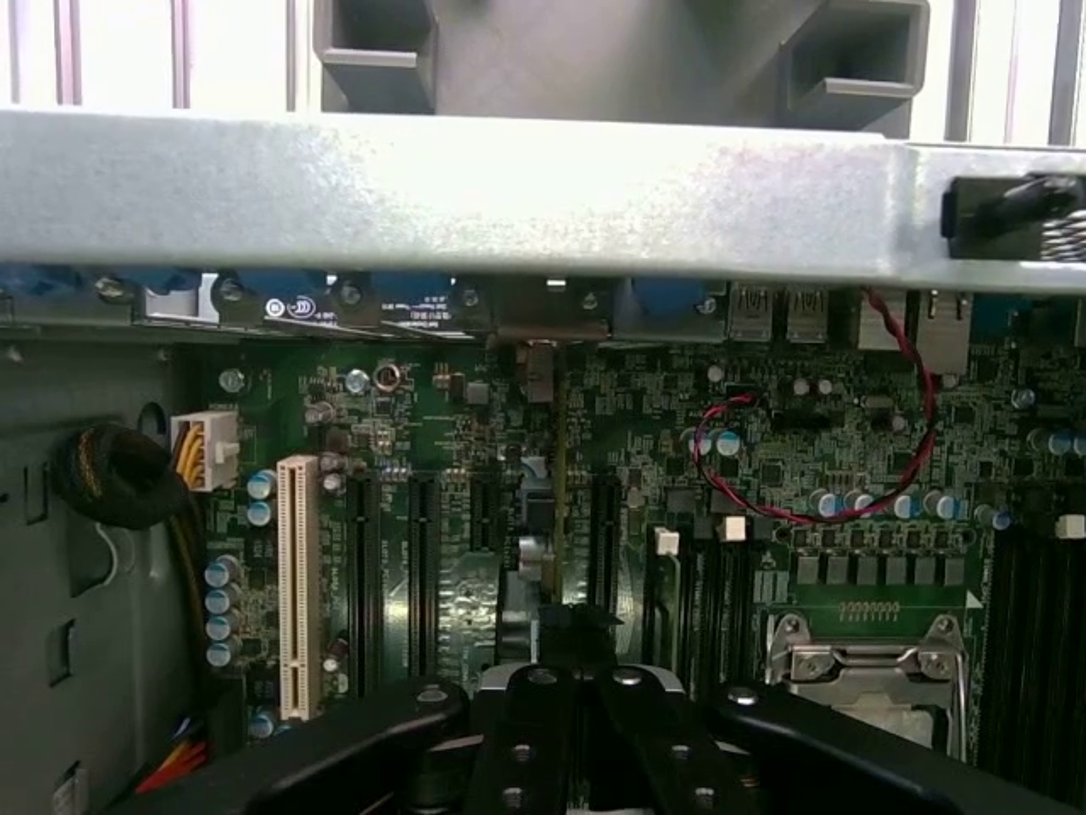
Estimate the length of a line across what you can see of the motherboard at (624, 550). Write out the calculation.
Actual size ~ 28.1 cm
Edge pixels: (228, 571), (1074, 527)
Size in pixels = sqrt((1074 - 228)**2 + (571 - 527)**2) = 847 px
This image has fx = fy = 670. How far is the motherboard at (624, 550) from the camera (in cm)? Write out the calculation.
Depth = focal length * actual size / size in pixels = 670 * 28.1 / 847 = 22.2 cm
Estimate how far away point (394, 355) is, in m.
0.22
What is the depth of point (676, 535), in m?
0.21
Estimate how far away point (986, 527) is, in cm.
23.4
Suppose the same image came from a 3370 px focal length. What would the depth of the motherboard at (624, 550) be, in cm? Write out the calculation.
Depth = focal length * actual size / size in pixels = 3370 * 28.1 / 847 = 111.8 cm
